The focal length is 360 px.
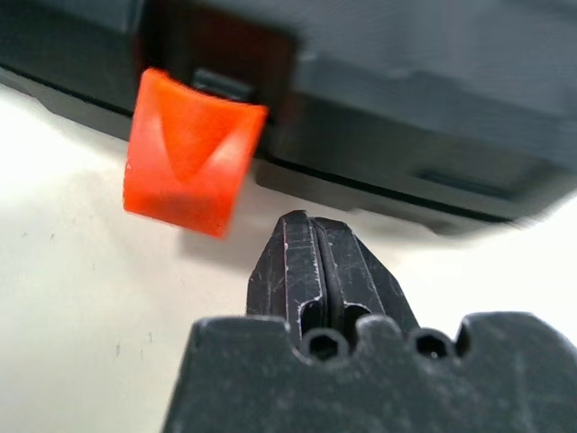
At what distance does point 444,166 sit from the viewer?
3.26 inches

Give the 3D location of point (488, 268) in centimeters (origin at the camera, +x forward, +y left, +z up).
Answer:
(13.0, -7.5, -1.9)

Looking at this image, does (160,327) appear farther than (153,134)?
Yes

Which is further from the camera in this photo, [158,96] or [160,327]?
[160,327]

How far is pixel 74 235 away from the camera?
0.110 meters

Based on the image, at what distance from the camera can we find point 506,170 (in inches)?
3.18

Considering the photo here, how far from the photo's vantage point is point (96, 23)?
71mm

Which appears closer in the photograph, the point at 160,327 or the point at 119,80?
the point at 119,80

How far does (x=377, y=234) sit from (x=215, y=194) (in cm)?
6.8

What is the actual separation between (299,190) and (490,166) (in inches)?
2.02

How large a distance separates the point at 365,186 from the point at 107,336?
0.278ft

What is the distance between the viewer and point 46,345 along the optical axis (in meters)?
0.099

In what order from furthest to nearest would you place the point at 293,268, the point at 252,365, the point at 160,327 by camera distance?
the point at 160,327 → the point at 293,268 → the point at 252,365

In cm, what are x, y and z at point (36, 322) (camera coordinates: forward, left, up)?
(10.1, 7.1, -3.0)

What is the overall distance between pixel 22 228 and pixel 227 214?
7.3cm

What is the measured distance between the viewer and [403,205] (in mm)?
96

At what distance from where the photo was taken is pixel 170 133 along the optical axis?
0.075m

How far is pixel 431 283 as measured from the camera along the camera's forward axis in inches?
4.91

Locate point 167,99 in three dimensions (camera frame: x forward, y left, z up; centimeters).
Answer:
(7.3, 2.4, 2.4)

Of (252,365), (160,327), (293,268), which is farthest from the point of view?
(160,327)

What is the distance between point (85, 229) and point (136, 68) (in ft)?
0.189

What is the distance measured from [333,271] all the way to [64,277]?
8.5 cm

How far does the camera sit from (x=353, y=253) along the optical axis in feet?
0.237
